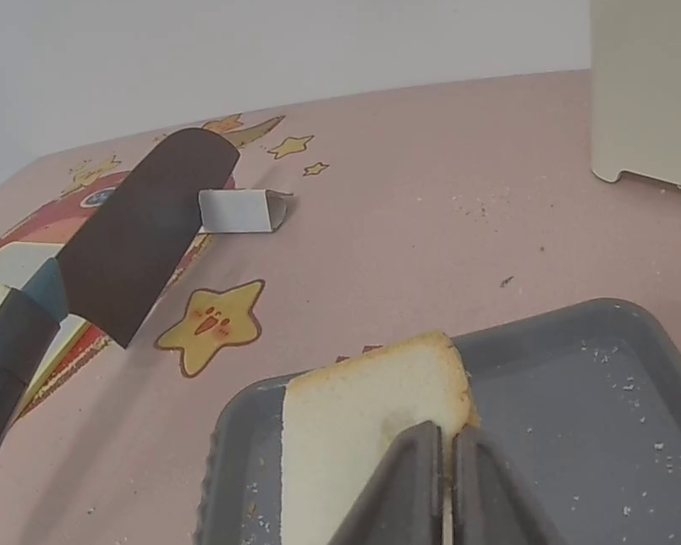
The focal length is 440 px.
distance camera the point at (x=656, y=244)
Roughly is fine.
162 mm
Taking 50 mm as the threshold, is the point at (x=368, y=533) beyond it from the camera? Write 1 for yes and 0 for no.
1
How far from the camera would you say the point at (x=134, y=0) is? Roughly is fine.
472 mm
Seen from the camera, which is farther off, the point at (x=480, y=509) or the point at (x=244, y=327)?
the point at (x=244, y=327)
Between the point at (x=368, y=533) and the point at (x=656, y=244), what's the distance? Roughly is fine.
174 mm
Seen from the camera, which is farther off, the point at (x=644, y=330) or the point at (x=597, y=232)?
the point at (x=597, y=232)
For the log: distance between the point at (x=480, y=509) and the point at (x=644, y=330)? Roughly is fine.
98 mm
